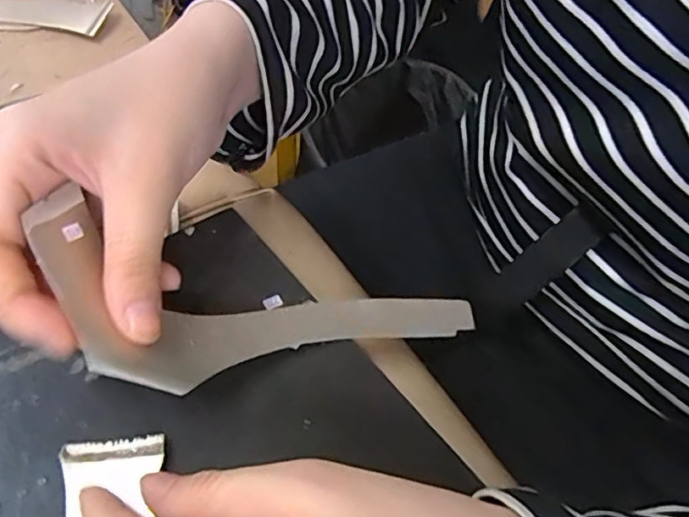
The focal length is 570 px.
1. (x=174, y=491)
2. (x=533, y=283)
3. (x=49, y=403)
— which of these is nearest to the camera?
(x=174, y=491)

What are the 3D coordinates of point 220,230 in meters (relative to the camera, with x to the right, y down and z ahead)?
(-0.057, -0.013, 0.257)

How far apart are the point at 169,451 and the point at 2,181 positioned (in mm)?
104

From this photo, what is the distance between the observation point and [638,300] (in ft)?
1.127

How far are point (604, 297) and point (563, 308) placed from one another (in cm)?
2.2

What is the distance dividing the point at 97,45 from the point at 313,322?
25.7cm

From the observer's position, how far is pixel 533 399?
1.206 ft

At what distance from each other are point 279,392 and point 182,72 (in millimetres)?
125

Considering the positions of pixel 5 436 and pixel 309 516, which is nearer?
pixel 309 516

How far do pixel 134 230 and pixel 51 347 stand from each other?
0.044 metres

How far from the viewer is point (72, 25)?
358 mm

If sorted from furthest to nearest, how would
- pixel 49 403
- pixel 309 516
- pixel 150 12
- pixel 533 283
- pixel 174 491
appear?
pixel 150 12 → pixel 533 283 → pixel 49 403 → pixel 174 491 → pixel 309 516

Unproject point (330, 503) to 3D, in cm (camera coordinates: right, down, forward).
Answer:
(-0.4, 6.4, 15.5)

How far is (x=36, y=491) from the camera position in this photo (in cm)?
18.1

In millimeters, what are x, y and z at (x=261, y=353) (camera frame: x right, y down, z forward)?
(-32, 35, 215)

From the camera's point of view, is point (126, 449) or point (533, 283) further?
point (533, 283)

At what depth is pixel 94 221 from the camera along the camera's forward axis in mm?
193

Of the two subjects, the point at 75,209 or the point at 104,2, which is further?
the point at 104,2

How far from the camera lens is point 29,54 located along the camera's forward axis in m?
0.345

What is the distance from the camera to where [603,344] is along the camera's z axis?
0.354m

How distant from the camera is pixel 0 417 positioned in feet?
0.626

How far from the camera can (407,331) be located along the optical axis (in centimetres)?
24.9
